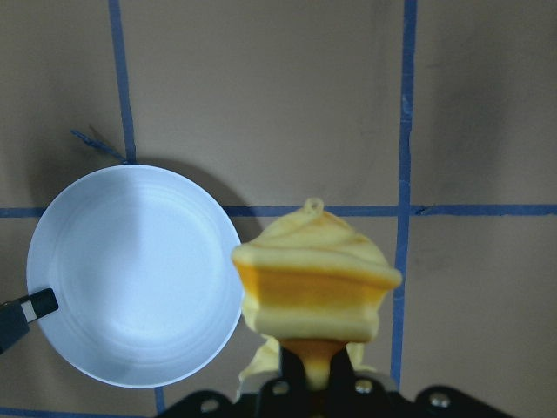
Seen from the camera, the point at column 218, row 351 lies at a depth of 38.0cm.
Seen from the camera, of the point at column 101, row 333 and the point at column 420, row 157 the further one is the point at column 101, row 333.
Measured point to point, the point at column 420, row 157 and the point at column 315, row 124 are 9.4cm apart.
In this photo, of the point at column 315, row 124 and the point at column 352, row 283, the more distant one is the point at column 315, row 124.
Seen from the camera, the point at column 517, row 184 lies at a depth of 34.2cm.
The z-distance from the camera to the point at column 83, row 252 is 39.7cm.
